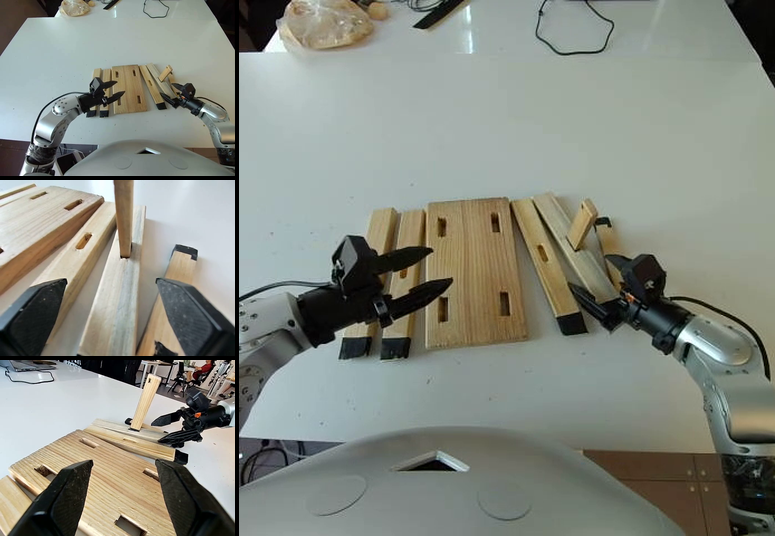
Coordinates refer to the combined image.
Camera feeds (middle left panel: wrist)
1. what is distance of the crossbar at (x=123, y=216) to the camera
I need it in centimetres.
Depth: 7.5 centimetres.
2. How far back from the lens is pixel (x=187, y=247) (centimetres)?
About 13.2 centimetres from the camera.
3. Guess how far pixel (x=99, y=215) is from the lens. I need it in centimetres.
Somewhere near 16.2 centimetres.
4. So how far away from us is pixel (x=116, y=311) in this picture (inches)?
3.2 inches from the camera.
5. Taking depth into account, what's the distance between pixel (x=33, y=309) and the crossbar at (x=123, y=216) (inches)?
Close to 3.1 inches.
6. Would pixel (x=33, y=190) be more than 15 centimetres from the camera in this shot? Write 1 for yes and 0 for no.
1
